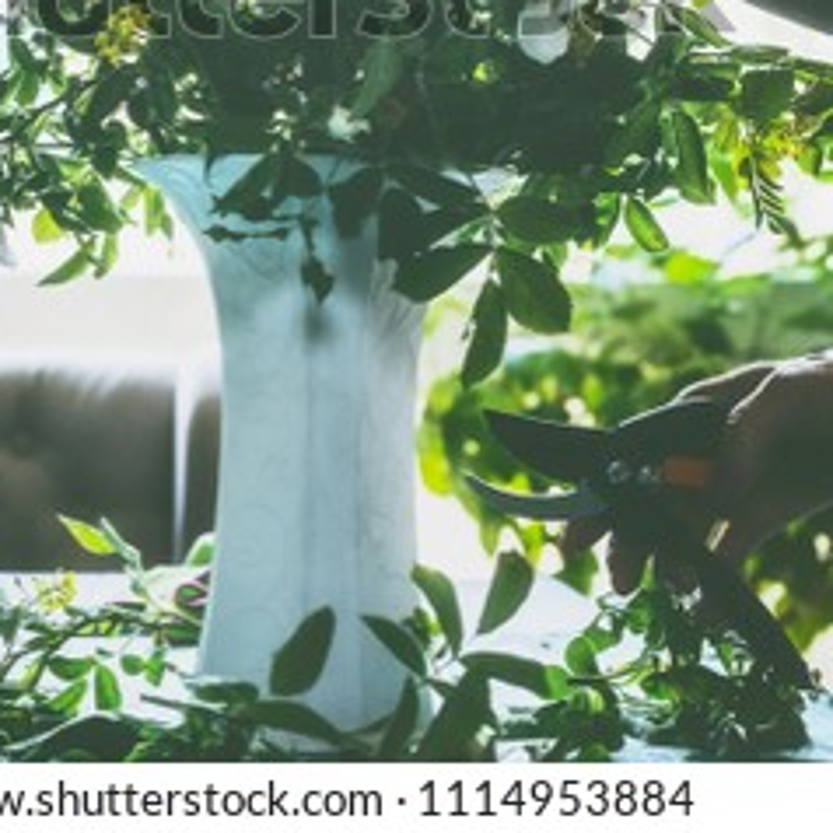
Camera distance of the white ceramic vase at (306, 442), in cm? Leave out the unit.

134.9

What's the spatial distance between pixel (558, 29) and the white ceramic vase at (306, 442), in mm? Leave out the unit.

222

